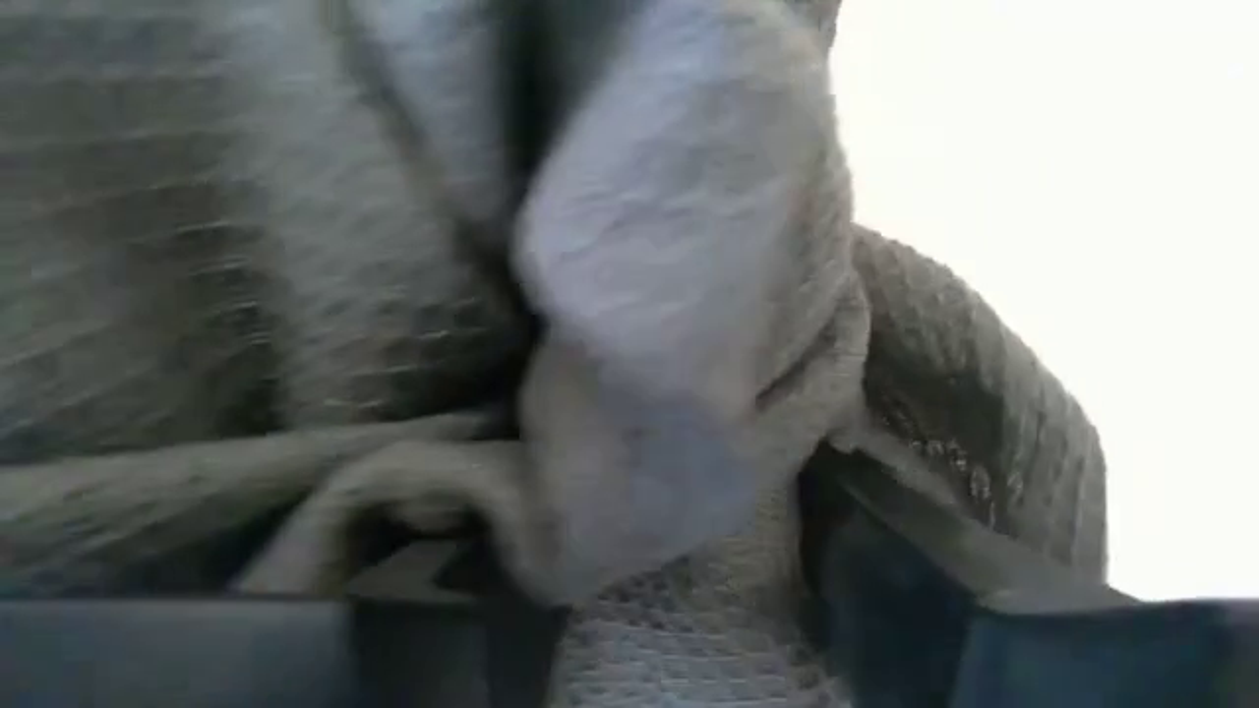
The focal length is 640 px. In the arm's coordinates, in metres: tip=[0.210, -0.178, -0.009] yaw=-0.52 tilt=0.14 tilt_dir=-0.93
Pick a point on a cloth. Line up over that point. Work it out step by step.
Cloth: pixel (443, 266)
Going straight down, the gripper lands at: (693, 470)
Gap right in the image ~ -0.036 m
Gap up in the image ~ 0.039 m
Image right, in the arm's axes = (cos(yaw), sin(yaw)) = (cos(-0.52), sin(-0.52)) = (0.868, -0.497)
Image up, in the arm's axes = (-sin(yaw), cos(yaw)) = (0.497, 0.868)
Move = gap right * image right + gap up * image up = -0.036 * (0.868, -0.497) + 0.039 * (0.497, 0.868) = (-0.012, 0.052) m
Target = tip + move = (0.210, -0.178) + (-0.012, 0.052) = (0.198, -0.126) m
Length of the move = sqrt((-0.012)**2 + 0.052**2) = 0.053 m
Lined up before the move (within 0.02 m)? 0.053 >= 0.02, so no
